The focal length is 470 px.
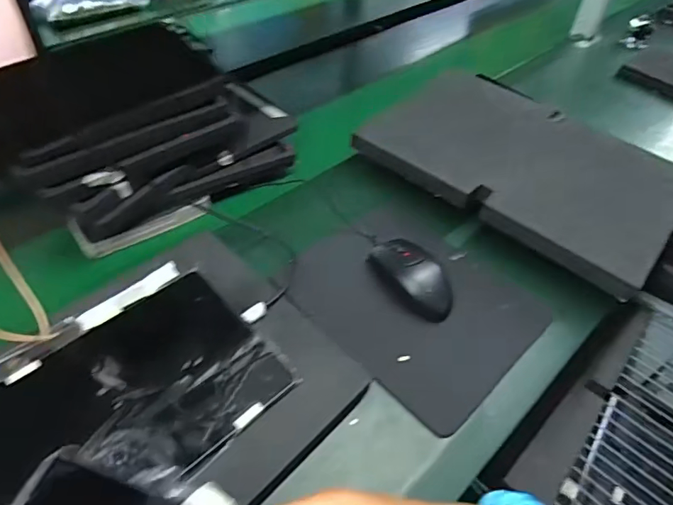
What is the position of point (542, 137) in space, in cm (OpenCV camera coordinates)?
(31.4, -17.4, 72.4)

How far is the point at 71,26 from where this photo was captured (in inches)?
37.46

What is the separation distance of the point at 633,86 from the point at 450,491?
86.4 cm

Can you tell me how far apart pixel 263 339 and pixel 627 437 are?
22.68 inches

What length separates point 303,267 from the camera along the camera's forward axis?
1.732 ft

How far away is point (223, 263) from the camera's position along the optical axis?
0.515m

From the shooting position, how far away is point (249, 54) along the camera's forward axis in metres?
1.320

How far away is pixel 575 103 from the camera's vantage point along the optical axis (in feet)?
3.347

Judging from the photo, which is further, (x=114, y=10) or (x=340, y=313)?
(x=114, y=10)

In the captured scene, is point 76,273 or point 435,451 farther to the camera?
point 76,273

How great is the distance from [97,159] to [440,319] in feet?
1.349

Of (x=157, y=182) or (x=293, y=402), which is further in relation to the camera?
(x=157, y=182)

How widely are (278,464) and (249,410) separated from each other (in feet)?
0.167

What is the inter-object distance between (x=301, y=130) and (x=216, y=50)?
54.6 cm

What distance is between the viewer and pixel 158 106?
549 millimetres

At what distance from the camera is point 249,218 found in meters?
0.584

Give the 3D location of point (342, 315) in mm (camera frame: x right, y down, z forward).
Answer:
(6, 67, 493)

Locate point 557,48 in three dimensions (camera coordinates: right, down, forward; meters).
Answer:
(0.474, -0.437, 1.021)

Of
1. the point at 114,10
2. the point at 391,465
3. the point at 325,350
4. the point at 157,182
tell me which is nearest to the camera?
the point at 391,465

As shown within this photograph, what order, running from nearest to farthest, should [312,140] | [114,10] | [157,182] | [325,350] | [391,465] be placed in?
[391,465] < [325,350] < [157,182] < [312,140] < [114,10]

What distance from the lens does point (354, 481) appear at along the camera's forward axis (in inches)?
16.20

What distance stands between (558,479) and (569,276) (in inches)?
9.38

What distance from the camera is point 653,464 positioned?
2.139 ft
